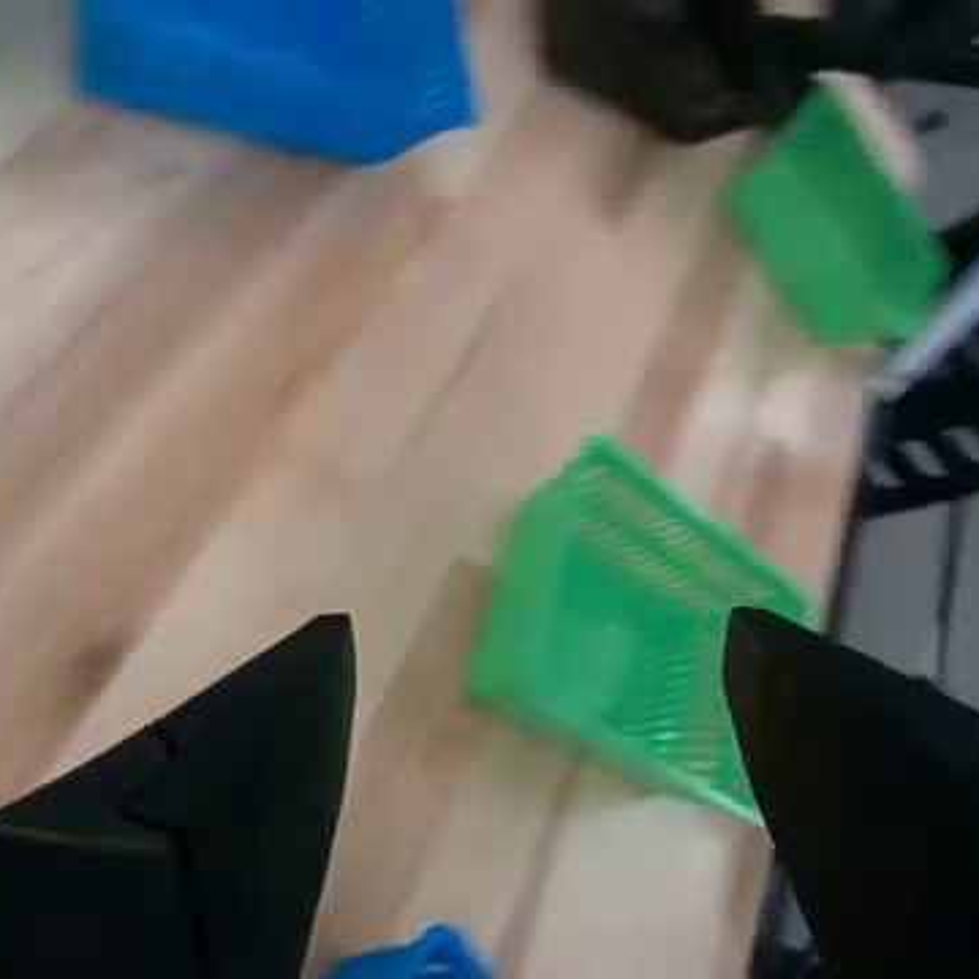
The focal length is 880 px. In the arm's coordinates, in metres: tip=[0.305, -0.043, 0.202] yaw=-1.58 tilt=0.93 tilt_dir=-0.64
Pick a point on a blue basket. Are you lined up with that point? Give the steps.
Blue basket: at (324, 77)
Going straight down, the gripper lands at: (64, 753)
Gap right in the picture ≈ 0.038 m
Gap up in the picture ≈ 0.237 m
Picture right, in the arm's axes = (cos(yaw), sin(yaw)) = (cos(-1.58), sin(-1.58)) = (-0.009, -1.000)
Picture up, in the arm's axes = (-sin(yaw), cos(yaw)) = (1.000, -0.009)
Move = gap right × picture right + gap up × picture up = 0.038 × (-0.009, -1.000) + 0.237 × (1.000, -0.009) = (0.237, -0.040) m
Target = tip + move = (0.305, -0.043) + (0.237, -0.040) = (0.542, -0.083) m
Distance to move = √(0.237² + (-0.040)²) = 0.240 m
Lined up (within 0.02 m)? 0.240 ≥ 0.02, so no
